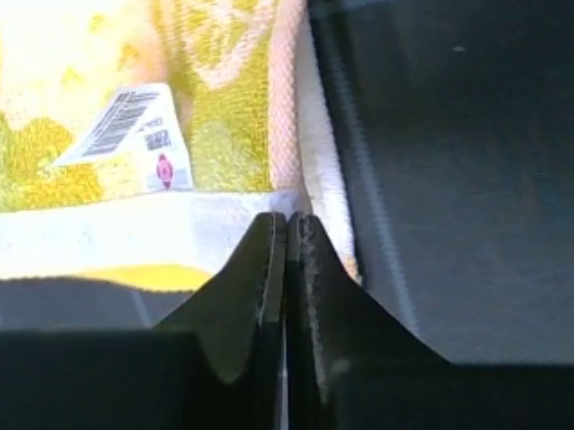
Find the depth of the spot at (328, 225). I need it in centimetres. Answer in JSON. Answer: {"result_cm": 17.8}
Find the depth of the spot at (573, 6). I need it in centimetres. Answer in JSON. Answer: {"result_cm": 13.1}
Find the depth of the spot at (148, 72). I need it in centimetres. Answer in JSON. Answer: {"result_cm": 18.4}
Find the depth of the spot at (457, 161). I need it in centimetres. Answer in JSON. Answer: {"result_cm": 16.0}
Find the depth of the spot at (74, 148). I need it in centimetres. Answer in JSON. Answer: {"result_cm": 20.1}
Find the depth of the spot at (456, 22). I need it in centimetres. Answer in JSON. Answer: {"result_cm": 14.5}
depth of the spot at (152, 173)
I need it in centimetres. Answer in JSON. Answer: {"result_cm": 18.8}
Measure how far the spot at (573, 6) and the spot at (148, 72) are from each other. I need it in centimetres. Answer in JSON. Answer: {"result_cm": 10.6}
